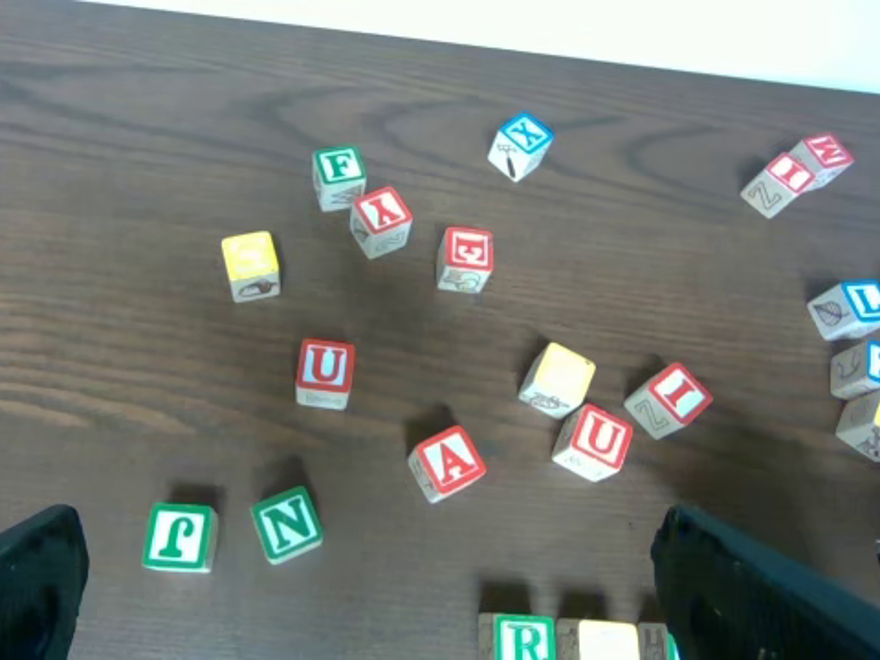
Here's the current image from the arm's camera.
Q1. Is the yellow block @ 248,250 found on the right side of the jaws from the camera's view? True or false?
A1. false

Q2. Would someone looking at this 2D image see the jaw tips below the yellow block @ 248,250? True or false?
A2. True.

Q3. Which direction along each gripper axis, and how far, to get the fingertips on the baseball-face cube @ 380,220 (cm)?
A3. The gripper should go 0.9 centimeters to the right, 3.2 centimeters down and 30.2 centimeters forward.

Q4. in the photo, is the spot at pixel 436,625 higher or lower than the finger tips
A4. The spot at pixel 436,625 is lower in the photo.

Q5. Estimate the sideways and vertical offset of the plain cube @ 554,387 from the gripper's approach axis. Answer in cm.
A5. To line the gripper up with the plain cube @ 554,387 in its own frame, it should move 10.9 centimeters to the right and 10.9 centimeters down.

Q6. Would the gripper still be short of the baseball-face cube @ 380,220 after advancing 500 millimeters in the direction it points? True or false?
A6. false

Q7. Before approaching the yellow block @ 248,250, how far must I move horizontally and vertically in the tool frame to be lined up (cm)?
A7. The sideways and vertical offset from the gripper's axis to the yellow block @ 248,250 is 7.1 centimeters to the left and 4.3 centimeters down.

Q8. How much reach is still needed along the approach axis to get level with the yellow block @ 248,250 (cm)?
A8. Estimated 27.5 centimeters.

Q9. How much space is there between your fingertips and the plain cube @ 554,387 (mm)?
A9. About 273 millimeters from the plain cube @ 554,387.

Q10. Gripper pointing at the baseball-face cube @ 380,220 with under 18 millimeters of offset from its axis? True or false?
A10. false

